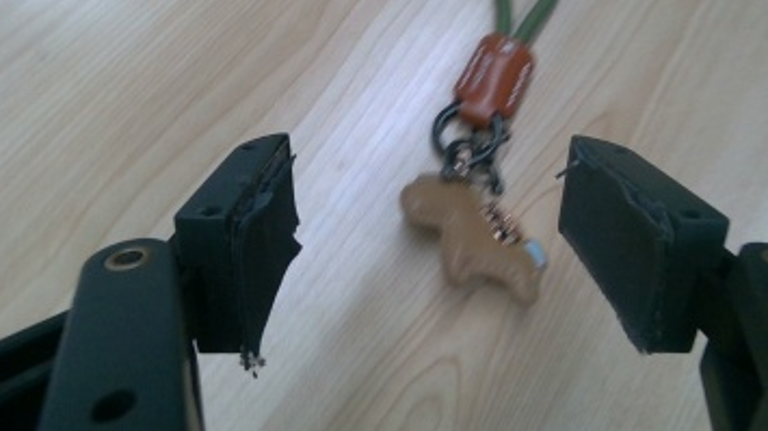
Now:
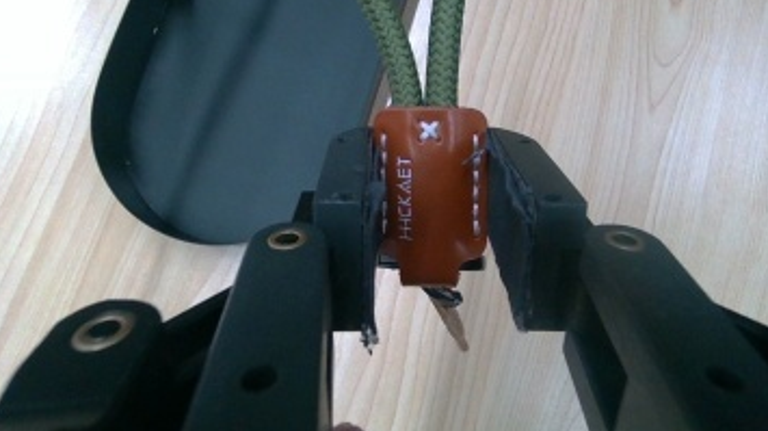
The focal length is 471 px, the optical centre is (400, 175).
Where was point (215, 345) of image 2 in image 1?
on the gripper
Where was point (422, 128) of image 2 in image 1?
moved
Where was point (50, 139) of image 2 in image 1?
out of view
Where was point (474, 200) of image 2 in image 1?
moved
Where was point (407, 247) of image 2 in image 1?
moved
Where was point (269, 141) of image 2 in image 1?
out of view
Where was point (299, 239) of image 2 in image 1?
on the gripper
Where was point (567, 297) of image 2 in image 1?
on the gripper
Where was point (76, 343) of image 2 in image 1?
on the gripper
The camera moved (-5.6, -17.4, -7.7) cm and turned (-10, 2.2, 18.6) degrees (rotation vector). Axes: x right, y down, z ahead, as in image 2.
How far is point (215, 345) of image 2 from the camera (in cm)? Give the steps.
Match in image 1: it moves with the camera, so can't triangulate
Estimated depth ≈ 5.6 cm
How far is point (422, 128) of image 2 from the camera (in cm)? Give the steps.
Match in image 1: it moved, so can't triangulate
Estimated depth ≈ 10.3 cm
